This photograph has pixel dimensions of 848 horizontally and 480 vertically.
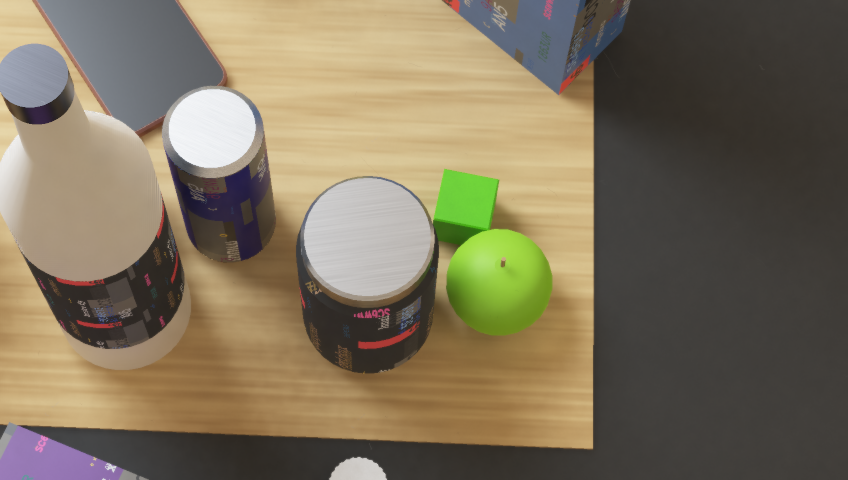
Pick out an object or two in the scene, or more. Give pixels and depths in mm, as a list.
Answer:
- bottle [89, 218]: 830 mm
- block [464, 206]: 1024 mm

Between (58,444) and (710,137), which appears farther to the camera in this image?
(710,137)

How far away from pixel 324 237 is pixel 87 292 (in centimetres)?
12.3

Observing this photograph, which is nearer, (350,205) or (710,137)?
(350,205)

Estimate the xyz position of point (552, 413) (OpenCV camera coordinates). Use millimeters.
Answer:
(73, 99, 1015)

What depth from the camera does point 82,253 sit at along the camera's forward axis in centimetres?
84.4

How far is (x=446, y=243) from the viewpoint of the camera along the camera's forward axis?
3.447 feet

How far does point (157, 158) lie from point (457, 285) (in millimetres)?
205

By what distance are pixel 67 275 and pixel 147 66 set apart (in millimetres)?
240

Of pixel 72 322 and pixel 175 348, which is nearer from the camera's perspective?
pixel 72 322

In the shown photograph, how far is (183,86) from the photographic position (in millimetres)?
1074

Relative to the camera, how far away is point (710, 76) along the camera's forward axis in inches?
43.19

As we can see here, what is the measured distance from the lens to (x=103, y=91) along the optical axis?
1071mm

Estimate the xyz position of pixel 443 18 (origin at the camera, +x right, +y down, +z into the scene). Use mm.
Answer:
(12, -137, 1104)

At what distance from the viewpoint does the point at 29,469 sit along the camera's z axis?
0.981 metres

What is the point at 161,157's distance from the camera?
1.066m

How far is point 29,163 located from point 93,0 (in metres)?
0.308

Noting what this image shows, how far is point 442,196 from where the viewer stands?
40.39 inches
